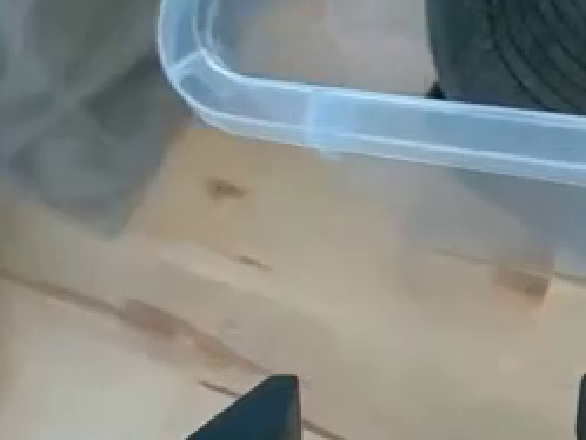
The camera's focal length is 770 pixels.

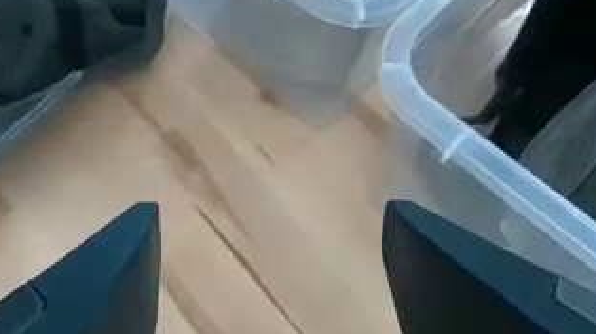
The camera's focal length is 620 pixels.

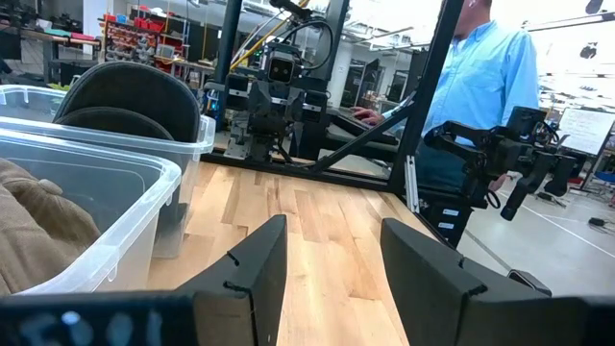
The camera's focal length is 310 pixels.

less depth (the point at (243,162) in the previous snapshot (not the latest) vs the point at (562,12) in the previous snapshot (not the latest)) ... The point at (562,12) in the previous snapshot (not the latest)
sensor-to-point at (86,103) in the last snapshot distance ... 14.2 inches
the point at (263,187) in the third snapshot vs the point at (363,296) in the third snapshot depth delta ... 8.2 inches
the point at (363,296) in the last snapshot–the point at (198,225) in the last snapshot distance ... 9.2 inches
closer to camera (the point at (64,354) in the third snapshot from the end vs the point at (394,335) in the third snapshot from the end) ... The point at (394,335) in the third snapshot from the end
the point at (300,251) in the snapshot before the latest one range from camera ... 14.6 inches
